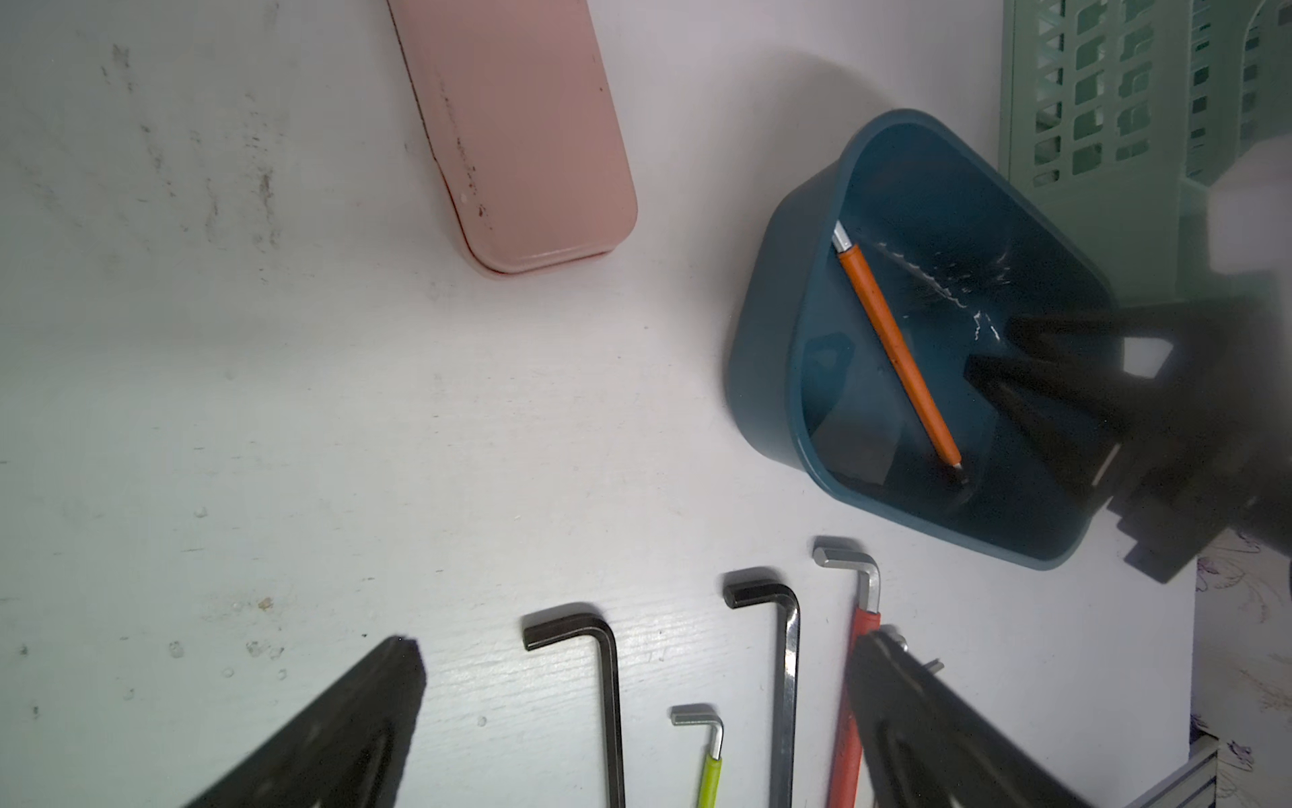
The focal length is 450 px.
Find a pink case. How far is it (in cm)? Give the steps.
Location: (505, 60)
Edges: (430, 143), (610, 96)
Size in the image = sqrt((610 - 430)**2 + (143 - 96)**2) = 186 px
Physical size ~ 7.1 cm
Distance from the camera = focal length * physical size / size in the image = 450 * 7.1 / 186 = 17.2 cm
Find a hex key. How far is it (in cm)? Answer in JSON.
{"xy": [581, 624], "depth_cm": 20.7}
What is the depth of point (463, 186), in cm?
16.2
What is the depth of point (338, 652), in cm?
17.6
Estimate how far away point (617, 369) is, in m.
0.216
